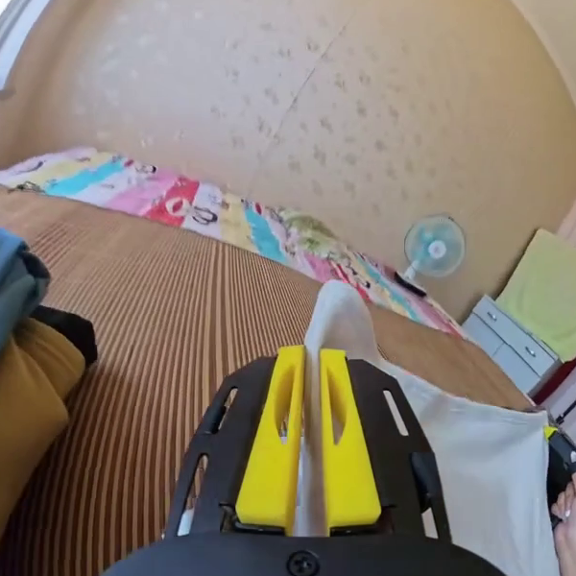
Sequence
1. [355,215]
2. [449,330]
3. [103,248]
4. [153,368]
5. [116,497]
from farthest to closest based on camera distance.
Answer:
[355,215], [449,330], [103,248], [153,368], [116,497]

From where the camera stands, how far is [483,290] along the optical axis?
7.450ft

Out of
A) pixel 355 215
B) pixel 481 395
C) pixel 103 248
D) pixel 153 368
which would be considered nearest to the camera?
pixel 153 368

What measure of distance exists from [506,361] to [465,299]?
71.4 cm

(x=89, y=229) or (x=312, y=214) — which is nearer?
(x=89, y=229)

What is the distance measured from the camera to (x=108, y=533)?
0.13 m

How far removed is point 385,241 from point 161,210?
4.968 feet

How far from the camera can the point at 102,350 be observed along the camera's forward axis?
0.999 feet

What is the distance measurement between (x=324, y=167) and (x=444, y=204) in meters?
0.96

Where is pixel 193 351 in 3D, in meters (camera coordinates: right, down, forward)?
(-0.140, 0.088, 0.379)

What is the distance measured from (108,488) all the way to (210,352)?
242mm

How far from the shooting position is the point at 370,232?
6.043 ft

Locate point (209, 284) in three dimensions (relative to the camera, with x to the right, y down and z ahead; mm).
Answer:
(-167, -11, 576)

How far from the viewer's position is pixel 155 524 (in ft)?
0.52

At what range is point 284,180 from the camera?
1.60 m

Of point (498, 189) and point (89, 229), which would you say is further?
point (498, 189)

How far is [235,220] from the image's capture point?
112.1cm

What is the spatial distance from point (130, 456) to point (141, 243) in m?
0.52

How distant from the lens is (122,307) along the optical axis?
39.6cm

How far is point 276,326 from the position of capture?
53.8cm

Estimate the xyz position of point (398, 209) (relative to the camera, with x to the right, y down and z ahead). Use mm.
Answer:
(755, -576, 1798)

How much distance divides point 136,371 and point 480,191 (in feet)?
8.03

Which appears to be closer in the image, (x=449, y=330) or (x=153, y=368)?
(x=153, y=368)
